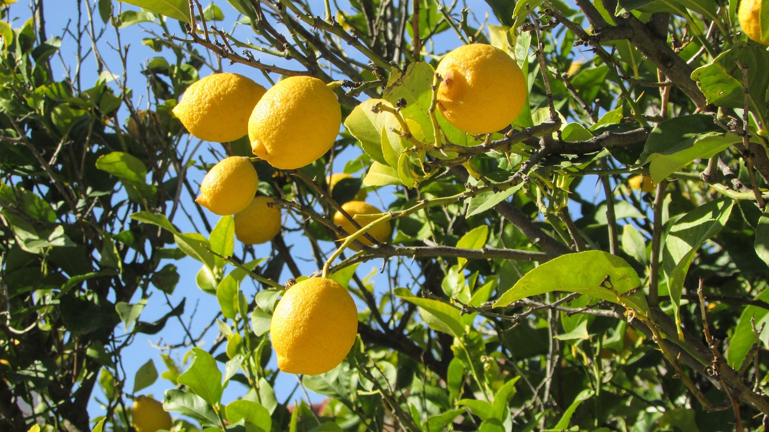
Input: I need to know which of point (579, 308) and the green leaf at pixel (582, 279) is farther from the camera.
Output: Point (579, 308)
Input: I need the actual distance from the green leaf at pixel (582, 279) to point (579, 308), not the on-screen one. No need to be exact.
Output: 22 cm
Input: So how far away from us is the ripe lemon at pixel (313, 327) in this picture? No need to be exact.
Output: 73 cm
